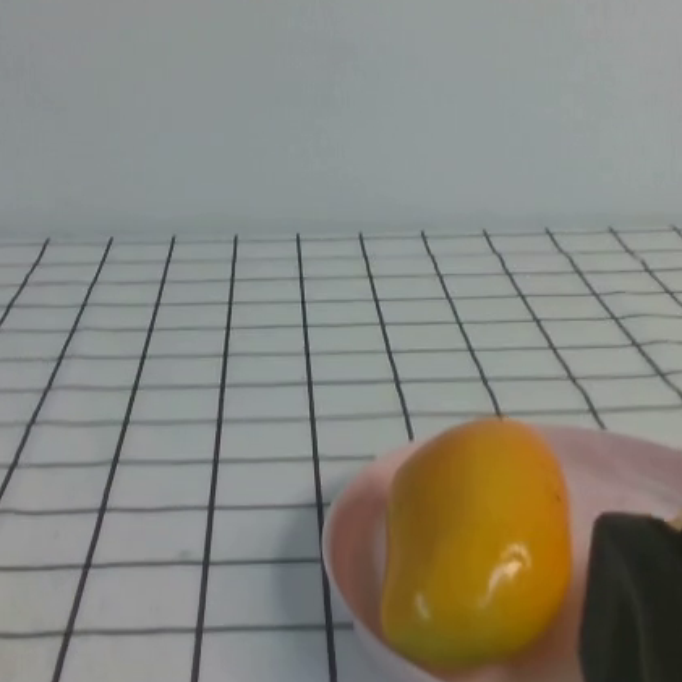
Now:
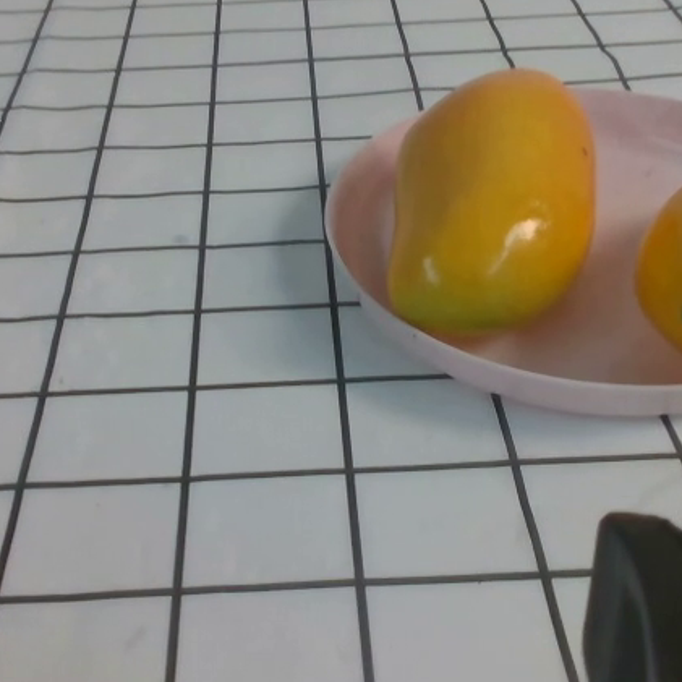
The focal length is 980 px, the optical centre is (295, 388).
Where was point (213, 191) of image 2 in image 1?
[217, 507]
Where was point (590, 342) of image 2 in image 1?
[574, 676]
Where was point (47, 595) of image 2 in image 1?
out of view
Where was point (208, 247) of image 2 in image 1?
[211, 563]
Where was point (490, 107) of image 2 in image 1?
[472, 453]
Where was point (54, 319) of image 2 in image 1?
[61, 636]
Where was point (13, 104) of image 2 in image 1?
[37, 419]
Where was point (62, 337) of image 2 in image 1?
[67, 655]
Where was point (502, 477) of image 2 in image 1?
out of view
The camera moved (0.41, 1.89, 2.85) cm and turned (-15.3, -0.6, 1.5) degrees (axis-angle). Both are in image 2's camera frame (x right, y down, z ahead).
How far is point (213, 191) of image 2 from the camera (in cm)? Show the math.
Match in image 1: (217, 507)
Lens distortion: small
With the camera's turn undone = (217, 507) rotated by (15.3, 0.6, -1.5) degrees = (227, 246)
Disparity in y = 246 - 191 = 55 px
Pixels from centre = 246 - 388 = -142 px
Depth = (focal length * move down - pixels from centre * move ahead) / disparity = (980 * 1.89 - (-142) * 2.85) / 55 = (1852.2 - (-404.7)) / 55 = 2256.9 / 55 = 41.0 cm
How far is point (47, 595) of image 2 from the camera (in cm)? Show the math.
Match in image 1: out of view, so can't triangulate
Estimated depth ≈ 26.1 cm
